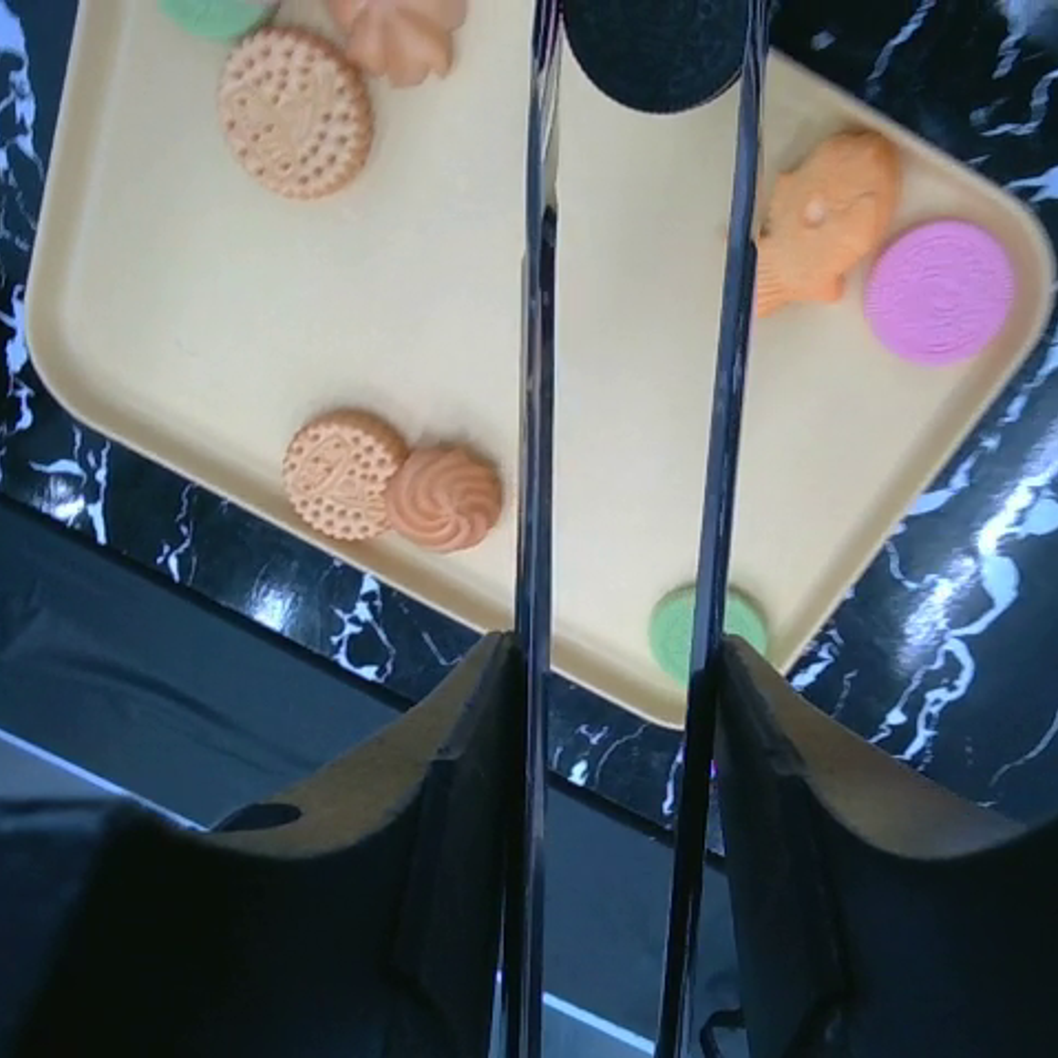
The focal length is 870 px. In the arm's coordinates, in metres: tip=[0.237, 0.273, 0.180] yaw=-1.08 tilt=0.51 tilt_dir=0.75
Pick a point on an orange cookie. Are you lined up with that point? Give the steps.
Orange cookie: pixel (294, 104)
Where the gripper would land: (690, 419)
Gap right in the picture ≈ -0.123 m
Gap up in the picture ≈ 0.102 m
Picture right, in the arm's axes = (cos(yaw), sin(yaw)) = (cos(-1.08), sin(-1.08)) = (0.471, -0.882)
Picture up, in the arm's axes = (-sin(yaw), cos(yaw)) = (0.882, 0.471)
Move = gap right × picture right + gap up × picture up = -0.123 × (0.471, -0.882) + 0.102 × (0.882, 0.471) = (0.032, 0.157) m
Target = tip + move = (0.237, 0.273) + (0.032, 0.157) = (0.269, 0.430) m
Length of the move = √(0.032² + 0.157²) = 0.160 m
Lined up (within 0.02 m)? 0.160 ≥ 0.02, so no
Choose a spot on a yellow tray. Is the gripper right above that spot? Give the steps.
Yellow tray: pixel (206, 310)
Where the gripper would land: (690, 419)
Gap right in the picture ≈ -0.173 m
Gap up in the picture ≈ 0.038 m
Picture right, in the arm's axes = (cos(yaw), sin(yaw)) = (cos(-1.08), sin(-1.08)) = (0.471, -0.882)
Picture up, in the arm's axes = (-sin(yaw), cos(yaw)) = (0.882, 0.471)
Move = gap right × picture right + gap up × picture up = -0.173 × (0.471, -0.882) + 0.038 × (0.882, 0.471) = (-0.048, 0.170) m
Target = tip + move = (0.237, 0.273) + (-0.048, 0.170) = (0.189, 0.443) m
Length of the move = √((-0.048)² + 0.170²) = 0.177 m
Lined up (within 0.02 m)? 0.177 ≥ 0.02, so no
